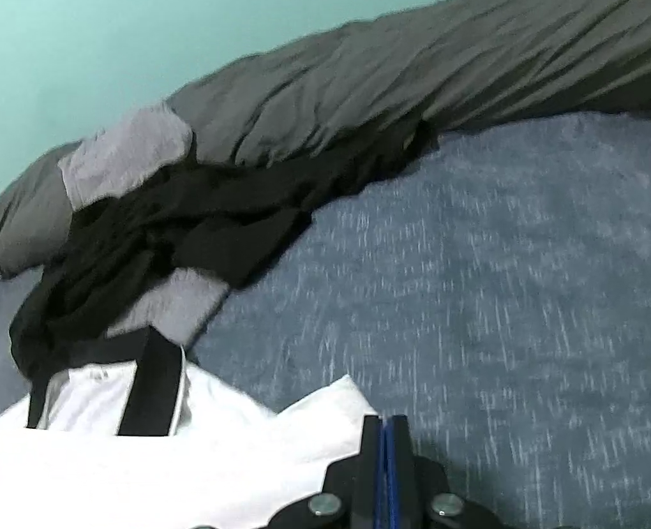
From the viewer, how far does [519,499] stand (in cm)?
12.3

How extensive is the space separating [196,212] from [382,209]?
0.616 ft

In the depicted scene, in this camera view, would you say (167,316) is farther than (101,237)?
No

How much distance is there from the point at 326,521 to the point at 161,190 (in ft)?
1.404

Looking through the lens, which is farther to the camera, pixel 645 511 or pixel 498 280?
pixel 498 280

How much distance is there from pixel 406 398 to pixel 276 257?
20.5 centimetres

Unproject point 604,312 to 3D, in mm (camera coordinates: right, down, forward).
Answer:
(158, 22, 183)

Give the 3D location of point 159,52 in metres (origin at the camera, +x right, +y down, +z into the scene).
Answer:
(-0.378, -0.480, 0.727)

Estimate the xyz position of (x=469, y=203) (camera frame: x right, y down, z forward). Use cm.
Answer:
(12.4, -5.6, 32.6)

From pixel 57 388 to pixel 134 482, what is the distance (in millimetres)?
217

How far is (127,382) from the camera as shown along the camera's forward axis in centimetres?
26.5

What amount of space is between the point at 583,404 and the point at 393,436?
0.108 meters

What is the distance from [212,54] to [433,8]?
1.543 ft

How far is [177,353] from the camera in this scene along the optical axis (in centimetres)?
26.2

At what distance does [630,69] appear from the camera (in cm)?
32.6

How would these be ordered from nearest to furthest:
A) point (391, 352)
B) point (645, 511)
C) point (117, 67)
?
1. point (645, 511)
2. point (391, 352)
3. point (117, 67)

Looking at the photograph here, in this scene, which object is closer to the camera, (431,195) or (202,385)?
(202,385)

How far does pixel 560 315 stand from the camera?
194mm

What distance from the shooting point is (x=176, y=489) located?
15.5 cm

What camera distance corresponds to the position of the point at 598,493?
0.357 ft

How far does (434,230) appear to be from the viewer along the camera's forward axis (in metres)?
0.307

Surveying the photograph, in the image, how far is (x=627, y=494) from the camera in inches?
4.00

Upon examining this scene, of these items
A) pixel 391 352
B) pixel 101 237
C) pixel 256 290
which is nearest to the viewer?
pixel 391 352
